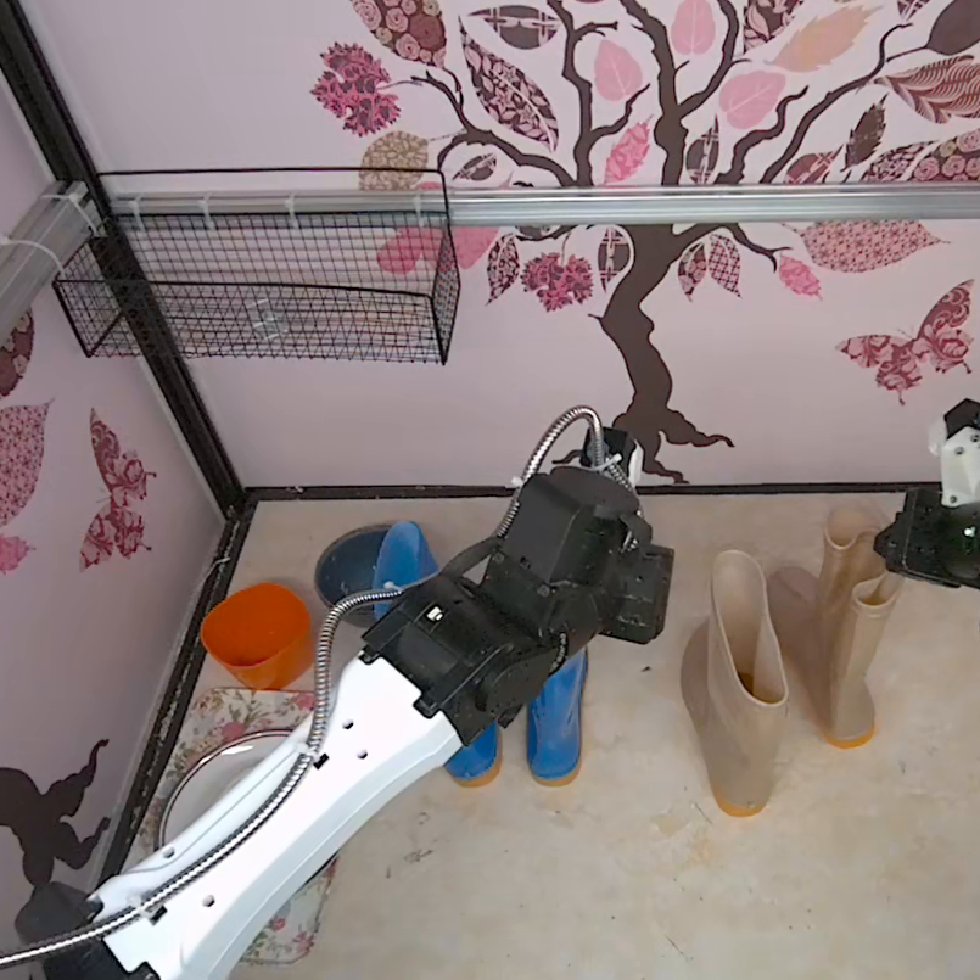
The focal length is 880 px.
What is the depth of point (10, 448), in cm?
82.5
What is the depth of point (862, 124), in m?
0.904
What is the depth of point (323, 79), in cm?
85.5
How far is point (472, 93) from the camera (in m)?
0.869
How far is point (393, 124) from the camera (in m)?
0.892
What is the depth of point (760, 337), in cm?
111.8
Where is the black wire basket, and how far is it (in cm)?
(330, 289), 81.6 cm
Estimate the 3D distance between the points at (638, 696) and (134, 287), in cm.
72.0
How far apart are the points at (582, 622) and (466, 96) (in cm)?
60.9
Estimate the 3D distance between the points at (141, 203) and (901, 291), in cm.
85.2
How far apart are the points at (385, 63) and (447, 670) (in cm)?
67.5
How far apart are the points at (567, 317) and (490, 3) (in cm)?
35.0
